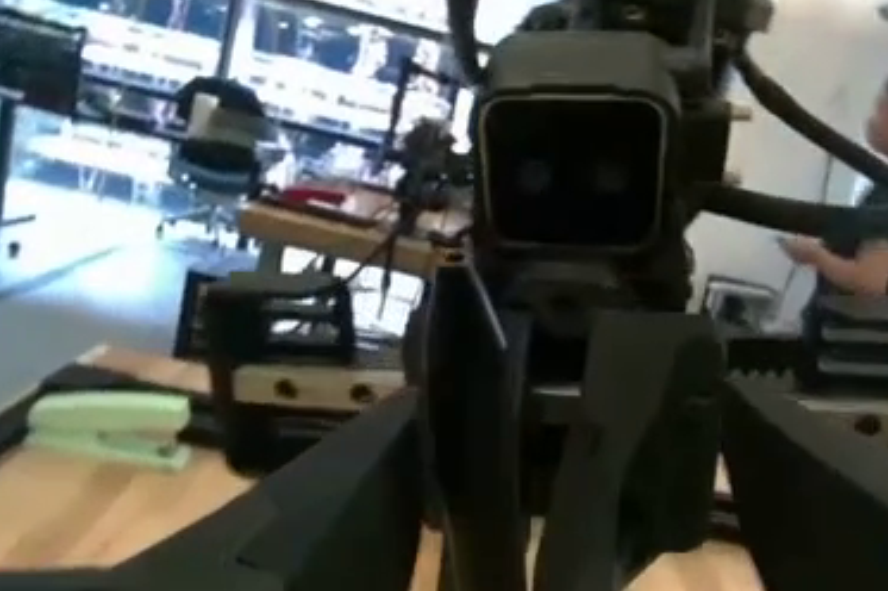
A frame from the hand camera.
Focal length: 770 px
<question>how far left or right do the fingers have to go to be in line with the pen at (463, 470)
Answer in mm. Format: JSON Count right as positive.</question>
<answer>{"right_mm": -15}</answer>
